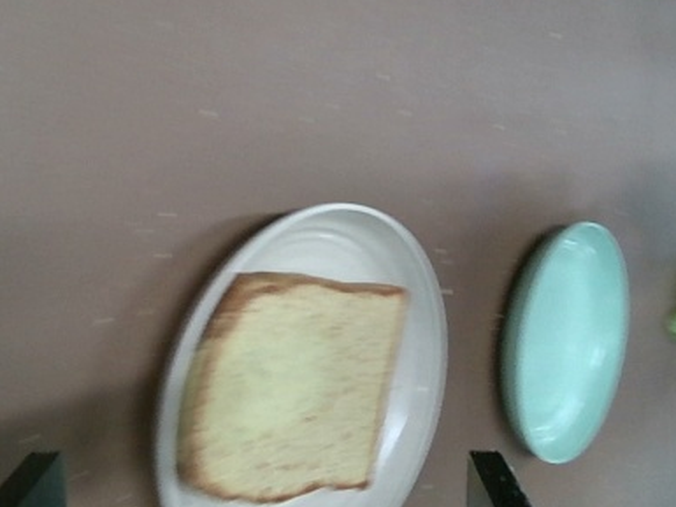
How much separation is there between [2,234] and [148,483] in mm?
132

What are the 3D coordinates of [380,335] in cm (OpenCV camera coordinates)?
(2.3, 4.4, 37.5)

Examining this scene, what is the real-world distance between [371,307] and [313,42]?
0.470 ft

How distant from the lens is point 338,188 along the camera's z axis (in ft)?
1.226

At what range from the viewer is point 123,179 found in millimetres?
278

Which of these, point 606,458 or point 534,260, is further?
point 606,458

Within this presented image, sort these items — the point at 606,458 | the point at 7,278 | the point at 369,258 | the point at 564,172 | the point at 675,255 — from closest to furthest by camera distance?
the point at 7,278, the point at 369,258, the point at 564,172, the point at 606,458, the point at 675,255

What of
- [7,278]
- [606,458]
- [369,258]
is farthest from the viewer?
[606,458]

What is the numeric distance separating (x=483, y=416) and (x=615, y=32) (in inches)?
14.73

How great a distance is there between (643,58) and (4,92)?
25.05 inches

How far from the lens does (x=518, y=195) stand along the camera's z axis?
52.7 centimetres

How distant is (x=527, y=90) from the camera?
20.46 inches

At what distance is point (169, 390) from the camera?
0.284 meters

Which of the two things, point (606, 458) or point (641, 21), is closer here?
point (641, 21)

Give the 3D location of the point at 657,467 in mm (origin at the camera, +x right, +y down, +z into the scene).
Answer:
(388, 260, 857)

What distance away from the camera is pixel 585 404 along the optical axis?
627 millimetres

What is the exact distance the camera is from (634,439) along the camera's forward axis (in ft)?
2.578

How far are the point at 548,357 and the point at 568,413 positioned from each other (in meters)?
0.065

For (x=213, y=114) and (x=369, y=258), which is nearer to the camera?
(x=213, y=114)

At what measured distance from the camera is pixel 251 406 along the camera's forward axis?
1.049 feet

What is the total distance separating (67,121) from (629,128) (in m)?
0.582

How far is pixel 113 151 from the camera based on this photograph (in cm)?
27.3

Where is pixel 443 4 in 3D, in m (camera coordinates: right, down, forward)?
(0.067, -0.159, 0.426)
